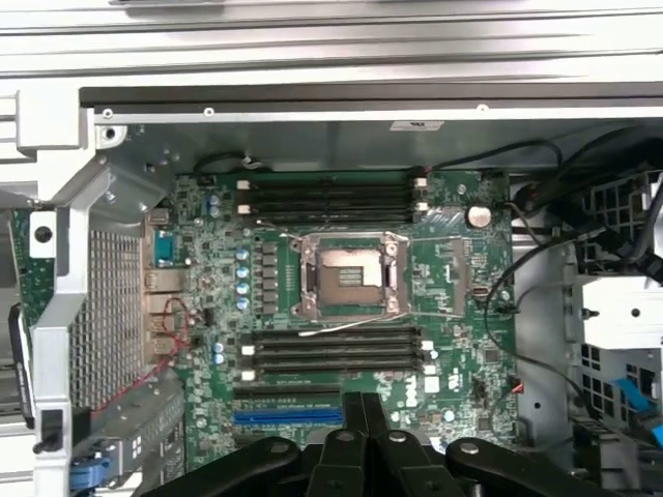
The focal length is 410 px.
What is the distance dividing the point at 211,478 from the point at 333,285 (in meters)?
0.267

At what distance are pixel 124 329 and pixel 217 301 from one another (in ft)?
0.264

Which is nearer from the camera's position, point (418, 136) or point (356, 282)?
point (418, 136)

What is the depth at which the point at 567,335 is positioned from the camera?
1.219ft

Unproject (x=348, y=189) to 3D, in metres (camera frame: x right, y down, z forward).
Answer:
(0.016, -0.055, 0.355)

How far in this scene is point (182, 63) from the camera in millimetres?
377

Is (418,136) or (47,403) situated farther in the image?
(418,136)

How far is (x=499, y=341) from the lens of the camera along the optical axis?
0.355 metres

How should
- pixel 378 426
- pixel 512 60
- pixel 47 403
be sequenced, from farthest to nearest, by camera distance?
pixel 512 60 > pixel 47 403 > pixel 378 426

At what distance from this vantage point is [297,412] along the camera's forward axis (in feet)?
1.129

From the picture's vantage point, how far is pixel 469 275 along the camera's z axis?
0.356 metres

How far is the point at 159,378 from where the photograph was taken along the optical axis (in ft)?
1.075

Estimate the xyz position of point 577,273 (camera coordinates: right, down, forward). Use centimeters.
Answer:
(22.1, 1.8, 36.1)

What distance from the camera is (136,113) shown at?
0.664ft

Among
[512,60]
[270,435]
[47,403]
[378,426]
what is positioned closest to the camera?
[378,426]

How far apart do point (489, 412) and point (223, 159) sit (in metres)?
0.307

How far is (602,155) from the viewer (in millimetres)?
296

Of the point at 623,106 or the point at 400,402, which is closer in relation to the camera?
the point at 623,106

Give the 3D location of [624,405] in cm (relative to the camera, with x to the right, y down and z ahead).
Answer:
(22.4, 11.6, 30.8)

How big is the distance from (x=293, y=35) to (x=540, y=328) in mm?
353

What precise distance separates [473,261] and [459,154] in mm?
97

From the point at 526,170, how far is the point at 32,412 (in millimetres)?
428

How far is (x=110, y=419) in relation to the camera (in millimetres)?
260
